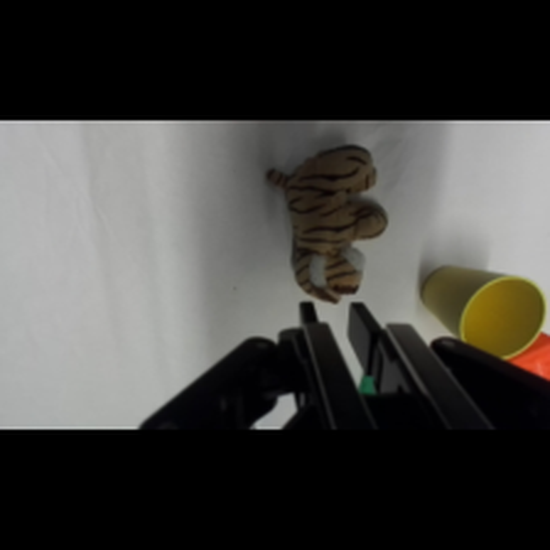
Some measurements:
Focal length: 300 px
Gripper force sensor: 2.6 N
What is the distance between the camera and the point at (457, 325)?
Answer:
about 26.6 centimetres
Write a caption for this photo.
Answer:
A plush tiger and a yellow cup lie on a white surface near a black gripper.
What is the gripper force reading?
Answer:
2.6 N
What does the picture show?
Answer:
A black robot gripper is over a white surface with a striped plush tiger, a yellow cup lying on its side and part of an orange-red object at the right edge.
